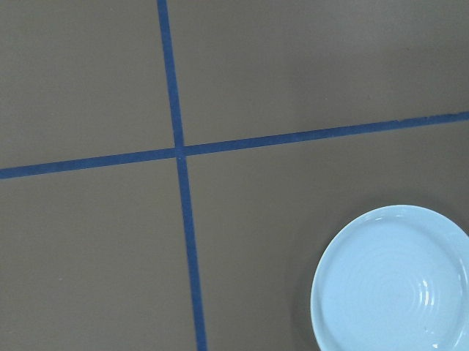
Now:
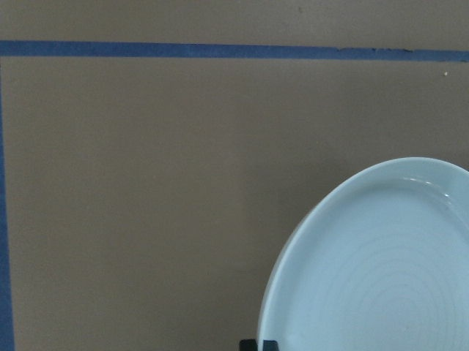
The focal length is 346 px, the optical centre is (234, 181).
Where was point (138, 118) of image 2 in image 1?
[265, 187]
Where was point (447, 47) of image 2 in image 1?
out of view
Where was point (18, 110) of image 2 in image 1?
[195, 189]
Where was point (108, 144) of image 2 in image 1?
[249, 206]
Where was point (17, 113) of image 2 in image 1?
[195, 191]
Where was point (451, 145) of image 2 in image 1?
out of view
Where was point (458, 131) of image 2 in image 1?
out of view
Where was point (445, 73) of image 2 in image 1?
out of view
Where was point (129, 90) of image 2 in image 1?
[259, 169]
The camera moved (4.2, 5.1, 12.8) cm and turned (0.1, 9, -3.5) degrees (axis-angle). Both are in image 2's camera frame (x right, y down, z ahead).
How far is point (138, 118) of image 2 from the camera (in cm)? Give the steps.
Match in image 1: (265, 187)
Lens distortion: small
Corrected for the turn = (265, 187) rotated by (-0.1, -9, 3.5) degrees = (210, 188)
Parallax in x = 210 − 138 = 72 px
Pixels from centre = 210 − 234 = -24 px
Depth = (focal length × move right − pixels from centre × move ahead) / parallax = (346 × 4.2 − (-24) × 12.8) / 72 = (1453.2 − (-307.2)) / 72 = 1760.4 / 72 = 24.5 cm
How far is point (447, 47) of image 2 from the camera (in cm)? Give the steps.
Match in image 1: out of view, so can't triangulate
Depth by eye ≈ 30.9 cm
